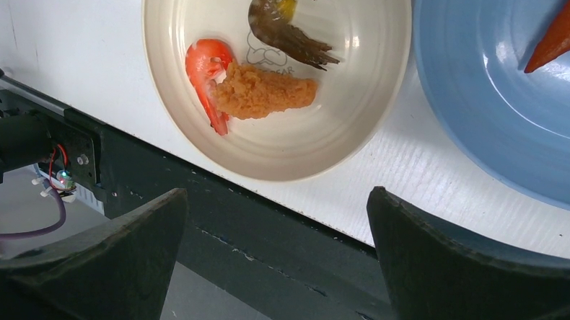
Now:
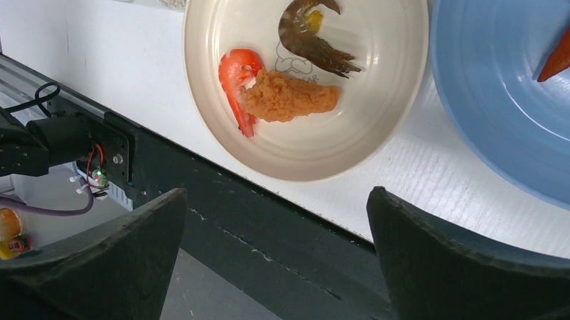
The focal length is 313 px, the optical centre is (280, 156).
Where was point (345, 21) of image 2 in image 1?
[321, 8]
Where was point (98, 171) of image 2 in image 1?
[63, 172]
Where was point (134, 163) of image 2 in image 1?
[101, 164]
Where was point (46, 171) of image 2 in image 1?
[0, 180]
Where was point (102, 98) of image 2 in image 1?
[59, 94]
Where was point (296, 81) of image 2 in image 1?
[270, 73]
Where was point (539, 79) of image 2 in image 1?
[526, 70]
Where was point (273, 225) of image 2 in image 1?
[253, 224]
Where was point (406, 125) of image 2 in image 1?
[389, 119]
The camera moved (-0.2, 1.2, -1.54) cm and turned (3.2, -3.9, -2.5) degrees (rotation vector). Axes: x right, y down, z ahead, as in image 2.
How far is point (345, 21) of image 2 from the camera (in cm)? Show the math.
Same point in image 1: (321, 8)
Lens distortion: small
Without the rotation = (321, 8) rotated by (-3.2, 3.9, 2.5) degrees = (348, 30)
Parallax in y = 30 - 21 = 9 px, too small to triangulate
Depth ≈ 21.7 cm
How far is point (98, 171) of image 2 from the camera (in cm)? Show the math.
Same point in image 1: (63, 172)
Lens distortion: small
Without the rotation = (63, 172) rotated by (-3.2, 3.9, 2.5) degrees = (92, 180)
Parallax in y = 180 - 171 = 9 px, too small to triangulate
Depth ≈ 43.8 cm
